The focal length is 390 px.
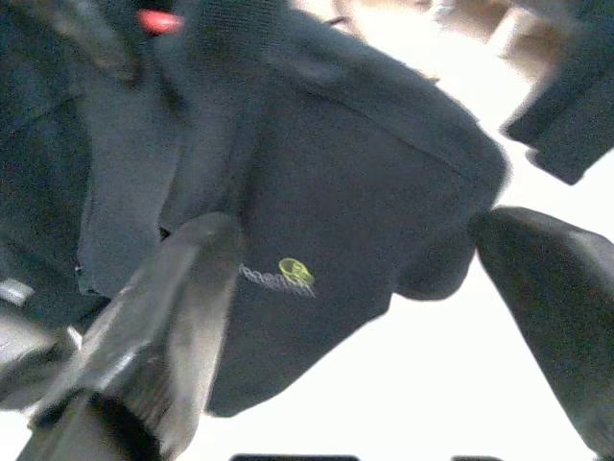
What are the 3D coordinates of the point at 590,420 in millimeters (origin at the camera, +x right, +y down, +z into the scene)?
(48, 33, 65)

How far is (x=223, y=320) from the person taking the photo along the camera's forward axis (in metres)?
0.08

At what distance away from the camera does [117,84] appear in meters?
0.14

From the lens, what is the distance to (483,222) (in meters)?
0.10

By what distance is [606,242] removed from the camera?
0.228 feet

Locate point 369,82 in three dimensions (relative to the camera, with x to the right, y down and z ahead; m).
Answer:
(0.021, -0.048, 0.127)

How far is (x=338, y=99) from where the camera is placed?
0.14 m

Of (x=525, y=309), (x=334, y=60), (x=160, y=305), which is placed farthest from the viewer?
(x=334, y=60)

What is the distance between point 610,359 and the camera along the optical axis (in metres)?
0.06

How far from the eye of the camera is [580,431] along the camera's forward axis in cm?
7.0

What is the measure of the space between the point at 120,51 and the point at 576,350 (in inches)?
6.28

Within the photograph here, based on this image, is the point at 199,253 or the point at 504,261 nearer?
the point at 199,253

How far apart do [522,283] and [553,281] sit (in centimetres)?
1.1

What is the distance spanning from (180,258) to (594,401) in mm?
74

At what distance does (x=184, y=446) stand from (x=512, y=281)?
7.6 cm

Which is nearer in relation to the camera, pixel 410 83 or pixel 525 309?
pixel 525 309

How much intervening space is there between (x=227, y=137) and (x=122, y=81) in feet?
0.14

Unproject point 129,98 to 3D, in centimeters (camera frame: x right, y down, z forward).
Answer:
(-6.3, -4.6, 13.6)

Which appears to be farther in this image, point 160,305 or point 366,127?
point 366,127

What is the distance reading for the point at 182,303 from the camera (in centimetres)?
6.1

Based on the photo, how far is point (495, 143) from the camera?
5.98 inches

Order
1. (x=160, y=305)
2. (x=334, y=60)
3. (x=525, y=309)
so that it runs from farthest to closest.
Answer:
(x=334, y=60) > (x=525, y=309) > (x=160, y=305)
